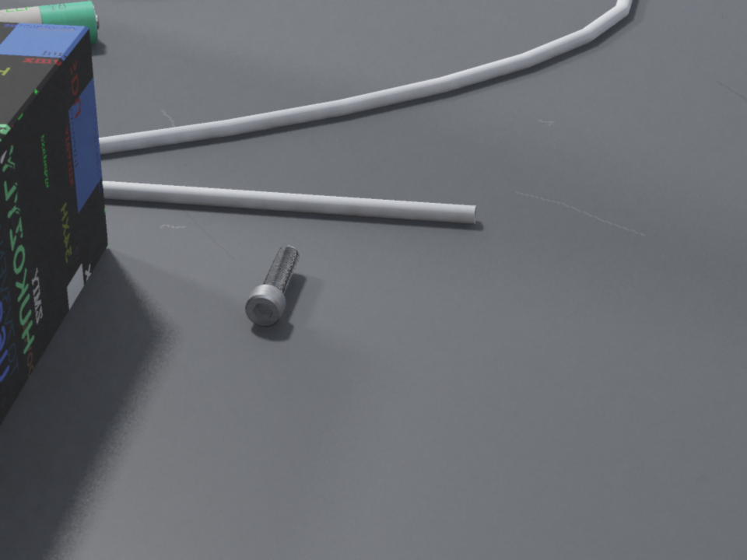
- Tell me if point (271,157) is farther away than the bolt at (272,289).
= yes
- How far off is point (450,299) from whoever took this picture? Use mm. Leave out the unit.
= 470
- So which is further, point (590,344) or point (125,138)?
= point (125,138)
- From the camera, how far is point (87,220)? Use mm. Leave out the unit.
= 474
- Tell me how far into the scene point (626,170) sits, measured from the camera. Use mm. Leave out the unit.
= 535
